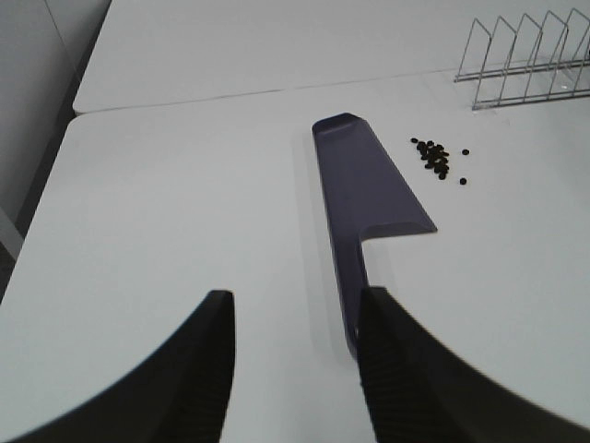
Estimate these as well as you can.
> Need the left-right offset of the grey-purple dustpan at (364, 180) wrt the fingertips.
0.071 m to the right.
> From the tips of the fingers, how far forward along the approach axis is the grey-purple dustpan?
0.299 m.
